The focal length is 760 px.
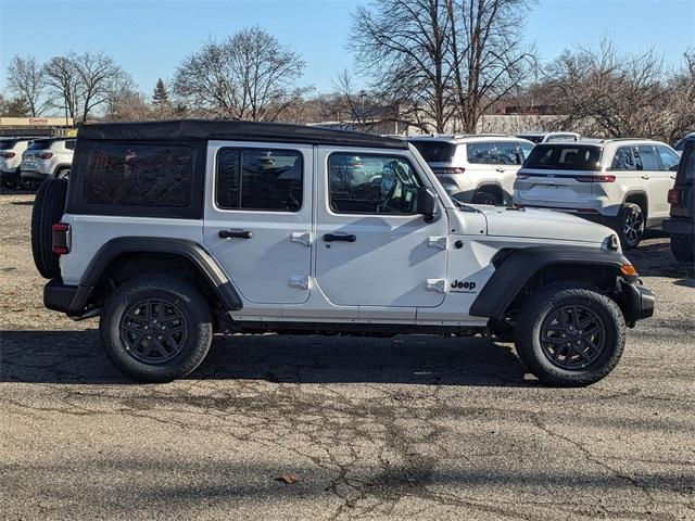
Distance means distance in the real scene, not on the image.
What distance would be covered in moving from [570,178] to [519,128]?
24954mm

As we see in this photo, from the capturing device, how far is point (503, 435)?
15.4 feet

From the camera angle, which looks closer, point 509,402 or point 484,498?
point 484,498

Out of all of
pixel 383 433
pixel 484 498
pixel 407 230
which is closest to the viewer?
pixel 484 498

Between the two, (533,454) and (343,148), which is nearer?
(533,454)

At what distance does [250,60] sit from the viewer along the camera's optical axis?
42438 millimetres

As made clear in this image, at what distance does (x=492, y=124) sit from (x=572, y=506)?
3521 centimetres

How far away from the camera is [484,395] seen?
5.49m

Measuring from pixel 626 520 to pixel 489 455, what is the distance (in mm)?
927

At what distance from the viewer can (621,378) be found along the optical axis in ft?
19.5

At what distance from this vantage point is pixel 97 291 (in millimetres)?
5742

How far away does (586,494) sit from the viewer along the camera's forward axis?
3.91m

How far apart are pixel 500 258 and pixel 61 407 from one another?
3.28m

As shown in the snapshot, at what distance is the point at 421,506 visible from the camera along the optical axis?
12.4 ft

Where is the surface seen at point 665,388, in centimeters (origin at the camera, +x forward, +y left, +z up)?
(571, -239, -96)

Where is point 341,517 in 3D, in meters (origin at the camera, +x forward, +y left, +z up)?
(3.64, 0.03, -1.23)

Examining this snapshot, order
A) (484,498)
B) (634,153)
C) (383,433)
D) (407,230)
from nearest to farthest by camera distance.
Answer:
(484,498), (383,433), (407,230), (634,153)

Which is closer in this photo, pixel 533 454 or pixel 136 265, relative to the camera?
pixel 533 454

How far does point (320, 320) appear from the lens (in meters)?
5.67

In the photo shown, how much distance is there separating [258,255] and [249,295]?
1.01ft

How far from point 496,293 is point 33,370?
364 centimetres

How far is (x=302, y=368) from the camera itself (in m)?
6.11

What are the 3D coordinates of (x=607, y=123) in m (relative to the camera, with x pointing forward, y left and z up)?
(27.08, -9.30, 4.91)
